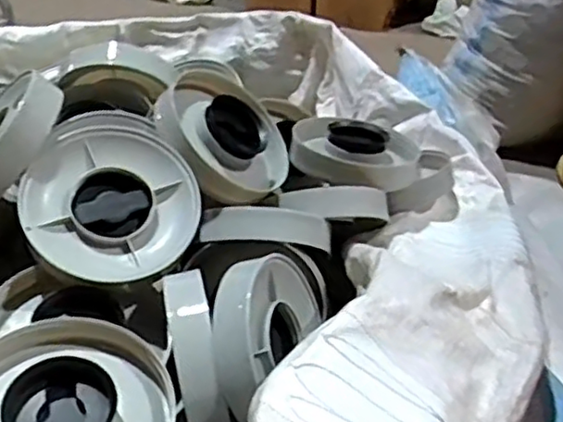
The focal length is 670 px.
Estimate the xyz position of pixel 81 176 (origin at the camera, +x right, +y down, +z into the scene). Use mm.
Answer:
(-185, -32, 633)

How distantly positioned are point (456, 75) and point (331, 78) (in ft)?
5.302

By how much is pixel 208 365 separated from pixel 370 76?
2.513 feet

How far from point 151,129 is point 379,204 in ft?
0.882

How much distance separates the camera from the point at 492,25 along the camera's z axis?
251.6 centimetres

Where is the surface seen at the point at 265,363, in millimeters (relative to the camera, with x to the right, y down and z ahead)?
(-14, 128, 566)

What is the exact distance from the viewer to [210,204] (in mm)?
702

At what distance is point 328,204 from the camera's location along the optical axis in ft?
2.465

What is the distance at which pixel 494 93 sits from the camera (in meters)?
2.643

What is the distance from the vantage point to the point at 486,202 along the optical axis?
0.902m

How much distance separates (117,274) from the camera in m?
0.600

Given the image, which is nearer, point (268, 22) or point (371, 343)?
point (371, 343)

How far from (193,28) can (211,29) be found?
48 mm

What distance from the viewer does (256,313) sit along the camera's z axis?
22.40 inches

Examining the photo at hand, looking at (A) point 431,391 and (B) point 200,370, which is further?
(B) point 200,370

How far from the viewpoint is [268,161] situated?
2.604ft

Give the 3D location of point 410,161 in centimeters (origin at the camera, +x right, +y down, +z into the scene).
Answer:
(16.3, -6.3, 84.5)

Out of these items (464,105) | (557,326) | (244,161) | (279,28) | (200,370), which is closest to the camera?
(200,370)

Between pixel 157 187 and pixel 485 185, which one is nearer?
pixel 157 187

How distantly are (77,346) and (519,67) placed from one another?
2319 mm

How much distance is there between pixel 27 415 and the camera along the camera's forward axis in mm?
479

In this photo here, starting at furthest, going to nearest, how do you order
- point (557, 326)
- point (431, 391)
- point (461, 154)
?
point (461, 154)
point (557, 326)
point (431, 391)

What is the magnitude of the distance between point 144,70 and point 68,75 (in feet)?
0.314
